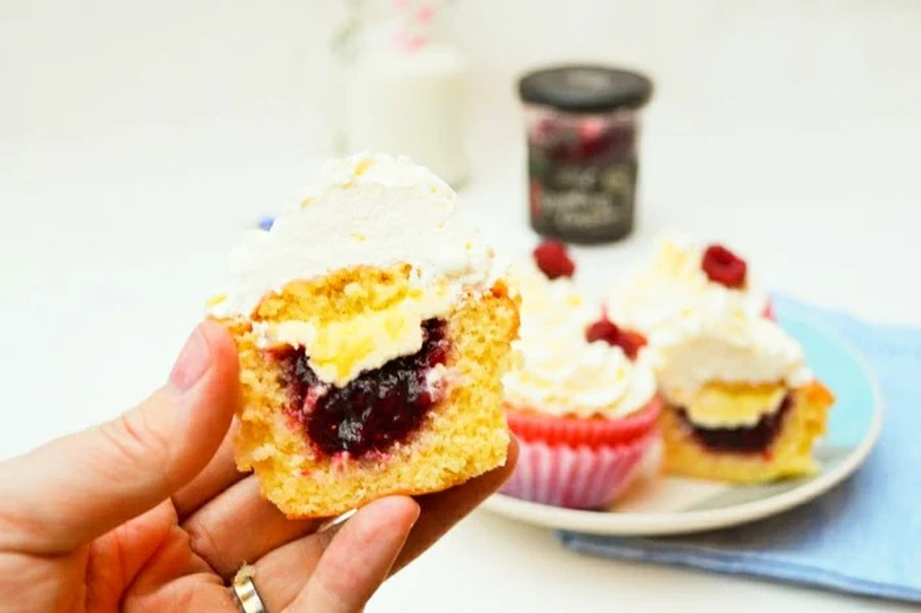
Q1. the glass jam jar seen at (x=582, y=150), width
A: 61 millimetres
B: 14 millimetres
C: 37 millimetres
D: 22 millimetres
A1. A

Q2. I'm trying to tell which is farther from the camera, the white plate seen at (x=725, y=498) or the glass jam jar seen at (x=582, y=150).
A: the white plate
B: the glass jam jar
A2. B

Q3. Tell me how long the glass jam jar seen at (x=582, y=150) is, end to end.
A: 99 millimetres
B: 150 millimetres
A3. A

